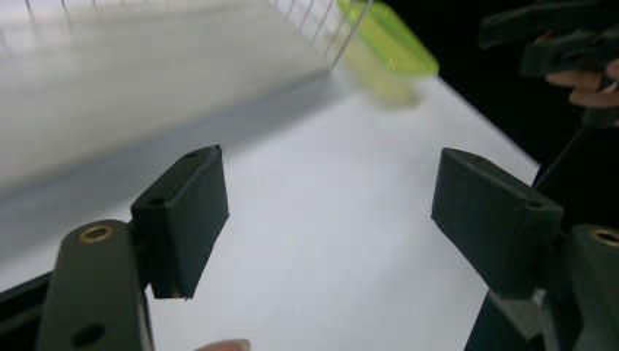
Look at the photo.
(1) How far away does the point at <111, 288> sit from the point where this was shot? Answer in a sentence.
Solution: Looking through the camera, the point at <111, 288> is about 2.2 in away.
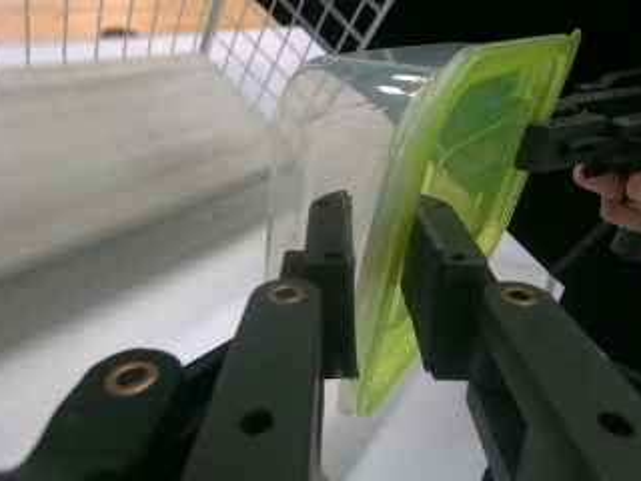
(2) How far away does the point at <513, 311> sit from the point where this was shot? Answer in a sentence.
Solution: Looking through the camera, the point at <513, 311> is about 2.8 in away.
